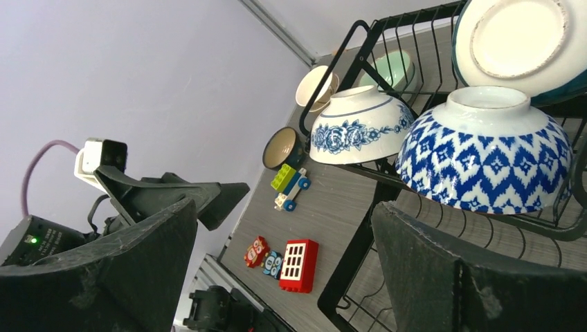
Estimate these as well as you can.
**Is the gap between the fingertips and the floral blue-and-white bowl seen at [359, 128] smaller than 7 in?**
Yes.

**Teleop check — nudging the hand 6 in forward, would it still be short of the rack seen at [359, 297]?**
No.

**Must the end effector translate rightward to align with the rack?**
Yes.

